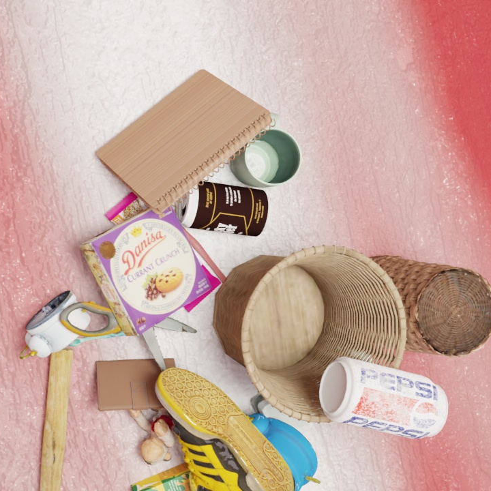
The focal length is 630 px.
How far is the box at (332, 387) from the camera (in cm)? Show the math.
Edge pixels: (253, 403), (378, 412)
Real span ≈ 19.4 cm
Span in pixels = √((378 - 253)² + (412 - 403)²) = 125 px
Distance from the camera = focal length · real span / span in pixels = 630 · 19.4 / 125 = 97.8 cm
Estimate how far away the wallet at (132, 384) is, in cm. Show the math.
Edge pixels: (95, 372), (160, 372)
Real span ≈ 9.5 cm
Span in pixels = 160 - 95 = 65 px
Distance from the camera = focal length · real span / span in pixels = 630 · 9.5 / 65 = 92.1 cm
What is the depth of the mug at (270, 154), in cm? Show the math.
Edge pixels: (242, 183), (293, 138)
Real span ≈ 10.0 cm
Span in pixels = √((293 - 242)² + (183 - 138)²) = 68 px
Distance from the camera = focal length · real span / span in pixels = 630 · 10.0 / 68 = 92.6 cm
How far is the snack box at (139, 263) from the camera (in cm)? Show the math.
Edge pixels: (122, 222), (173, 313)
Real span ≈ 14.7 cm
Span in pixels = √((173 - 122)² + (313 - 222)²) = 104 px
Distance from the camera = focal length · real span / span in pixels = 630 · 14.7 / 104 = 89.0 cm
